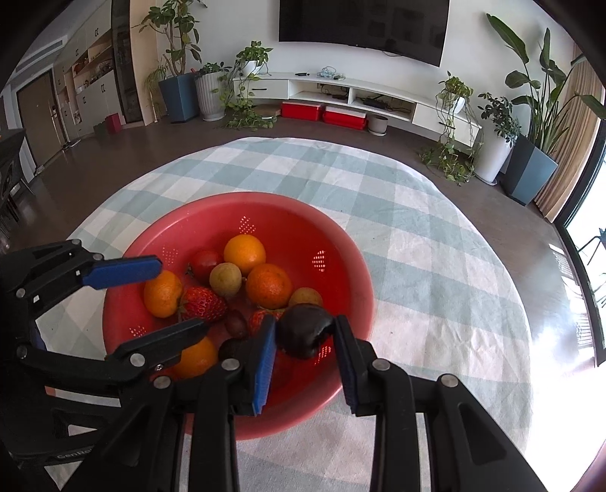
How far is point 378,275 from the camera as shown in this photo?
8.75 inches

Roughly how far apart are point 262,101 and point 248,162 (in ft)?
6.589

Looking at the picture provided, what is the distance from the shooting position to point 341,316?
0.376 ft

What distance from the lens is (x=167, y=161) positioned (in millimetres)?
1366

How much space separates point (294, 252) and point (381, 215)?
140mm

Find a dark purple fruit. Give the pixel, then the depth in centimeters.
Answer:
[303, 335], 10.7 centimeters

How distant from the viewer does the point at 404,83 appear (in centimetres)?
136.0

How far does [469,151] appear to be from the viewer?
1.358 meters

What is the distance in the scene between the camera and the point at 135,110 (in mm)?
1879

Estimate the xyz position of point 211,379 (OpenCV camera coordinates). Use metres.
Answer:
(-0.032, 0.041, 0.070)

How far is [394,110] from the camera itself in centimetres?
146.3

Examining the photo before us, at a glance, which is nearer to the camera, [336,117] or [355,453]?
[355,453]

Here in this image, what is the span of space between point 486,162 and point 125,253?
2.067 metres

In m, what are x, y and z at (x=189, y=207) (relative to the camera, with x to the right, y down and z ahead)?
(-0.105, -0.052, 0.192)

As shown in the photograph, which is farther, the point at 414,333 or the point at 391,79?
the point at 391,79

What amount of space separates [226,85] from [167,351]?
2.254 m

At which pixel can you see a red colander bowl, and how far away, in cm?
(356, 272), 15.5 cm

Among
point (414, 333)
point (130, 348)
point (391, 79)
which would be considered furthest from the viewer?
point (391, 79)

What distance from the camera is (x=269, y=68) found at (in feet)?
5.120
